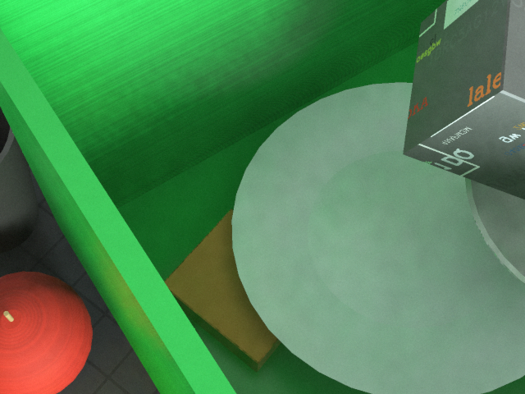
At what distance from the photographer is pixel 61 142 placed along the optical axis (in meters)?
0.253

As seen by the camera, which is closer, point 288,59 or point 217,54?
point 217,54

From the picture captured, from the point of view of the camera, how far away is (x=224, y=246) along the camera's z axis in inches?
17.65

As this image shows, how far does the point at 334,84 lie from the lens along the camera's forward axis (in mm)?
524

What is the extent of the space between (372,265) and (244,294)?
76 mm

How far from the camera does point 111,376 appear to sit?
0.438 m

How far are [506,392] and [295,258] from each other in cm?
14.5

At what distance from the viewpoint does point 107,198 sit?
0.804 ft

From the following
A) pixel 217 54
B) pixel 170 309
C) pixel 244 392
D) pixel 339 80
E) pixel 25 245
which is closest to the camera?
pixel 170 309

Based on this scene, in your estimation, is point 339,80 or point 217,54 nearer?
point 217,54

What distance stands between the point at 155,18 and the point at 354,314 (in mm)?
194

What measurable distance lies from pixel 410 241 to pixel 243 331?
4.39 inches

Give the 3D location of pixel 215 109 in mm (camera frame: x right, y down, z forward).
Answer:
(-28, -52, 452)

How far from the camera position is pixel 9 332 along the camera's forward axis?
38.1cm

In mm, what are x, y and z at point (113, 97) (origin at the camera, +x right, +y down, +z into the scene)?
(-74, -50, 380)

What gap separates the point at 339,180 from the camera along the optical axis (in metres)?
0.471

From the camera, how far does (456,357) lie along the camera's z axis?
0.403 meters

